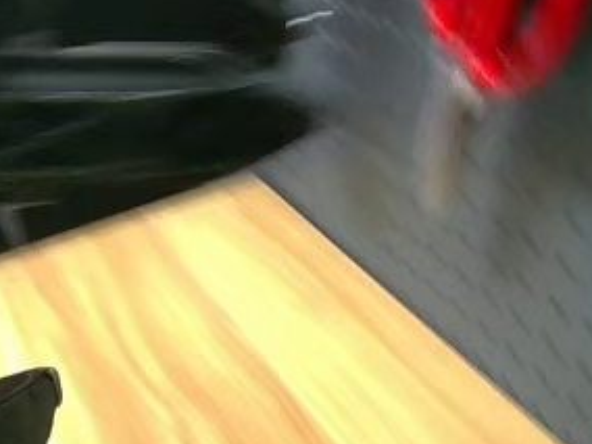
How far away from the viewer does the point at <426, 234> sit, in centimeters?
46.5 centimeters.

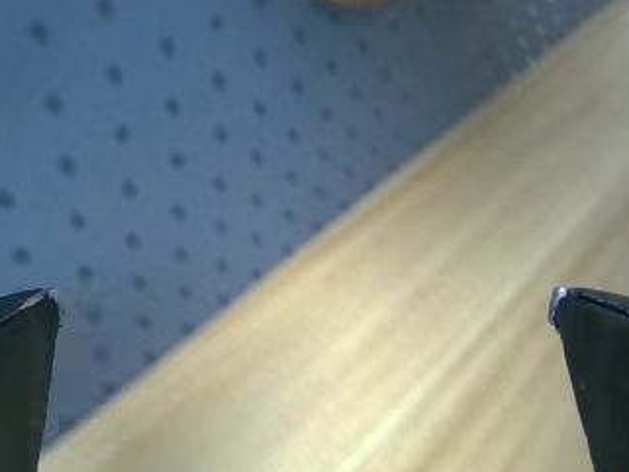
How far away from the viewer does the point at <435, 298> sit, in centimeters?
39.5 centimeters.

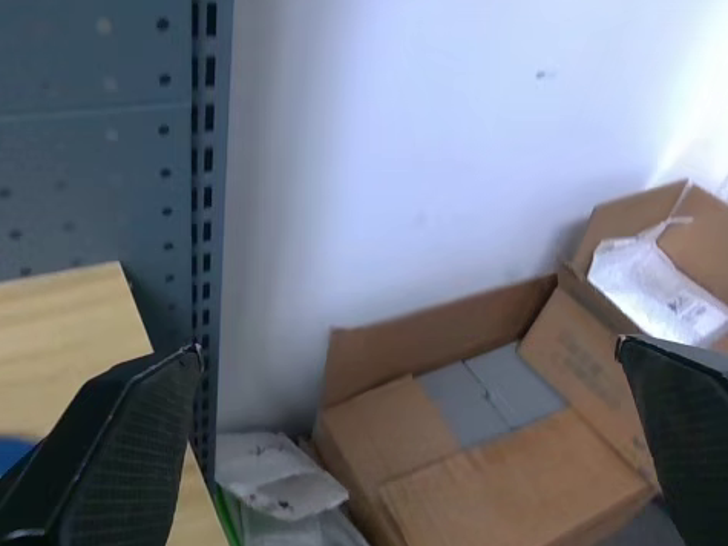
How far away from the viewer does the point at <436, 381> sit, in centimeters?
100.1 centimeters.

